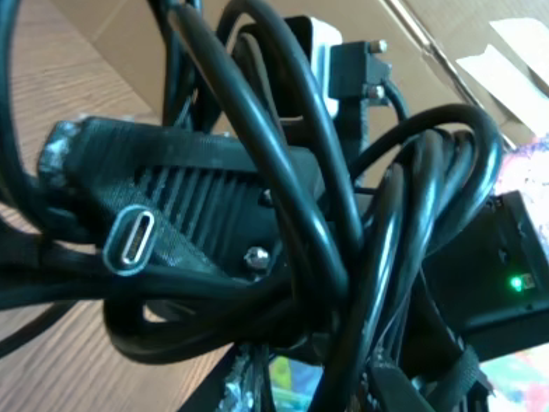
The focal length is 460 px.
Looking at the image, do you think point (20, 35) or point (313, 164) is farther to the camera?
point (20, 35)

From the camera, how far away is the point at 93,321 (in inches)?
20.67

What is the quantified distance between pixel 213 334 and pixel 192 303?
23 mm

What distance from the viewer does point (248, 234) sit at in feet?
0.465

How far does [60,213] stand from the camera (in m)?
0.108

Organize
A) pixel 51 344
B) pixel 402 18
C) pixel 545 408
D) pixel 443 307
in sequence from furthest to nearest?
pixel 545 408
pixel 402 18
pixel 51 344
pixel 443 307

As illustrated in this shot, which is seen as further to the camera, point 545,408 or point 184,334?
point 545,408

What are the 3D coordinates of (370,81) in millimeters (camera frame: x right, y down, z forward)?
(38, -49, 175)

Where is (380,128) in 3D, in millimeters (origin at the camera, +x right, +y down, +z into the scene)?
(172, -126, 725)

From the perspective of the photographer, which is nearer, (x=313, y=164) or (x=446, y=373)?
(x=313, y=164)

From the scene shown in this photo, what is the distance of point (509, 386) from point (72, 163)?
1.008 meters

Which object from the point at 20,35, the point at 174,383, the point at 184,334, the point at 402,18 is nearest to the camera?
the point at 184,334

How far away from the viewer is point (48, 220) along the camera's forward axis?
0.346 ft

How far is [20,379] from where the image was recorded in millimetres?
442

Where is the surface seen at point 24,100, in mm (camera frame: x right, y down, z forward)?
(-333, -142, 635)

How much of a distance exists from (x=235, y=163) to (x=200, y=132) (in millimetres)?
14

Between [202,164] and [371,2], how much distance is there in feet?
2.051

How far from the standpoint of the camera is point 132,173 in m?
0.115

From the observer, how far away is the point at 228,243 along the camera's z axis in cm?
13.7

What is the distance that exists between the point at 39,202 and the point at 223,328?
4.9 cm

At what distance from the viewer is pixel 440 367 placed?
22.4 cm

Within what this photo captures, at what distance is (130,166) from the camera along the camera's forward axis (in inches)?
4.51

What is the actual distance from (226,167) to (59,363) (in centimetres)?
42.8
